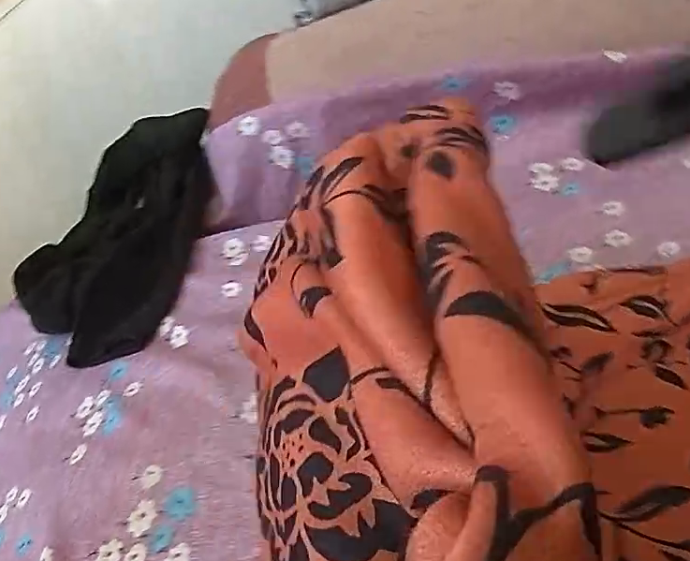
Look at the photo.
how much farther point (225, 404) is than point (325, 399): 25.3 cm
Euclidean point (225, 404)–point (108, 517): 11.2 cm
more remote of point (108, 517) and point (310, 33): point (310, 33)
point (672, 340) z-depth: 23.3 cm
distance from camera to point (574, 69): 51.9 cm
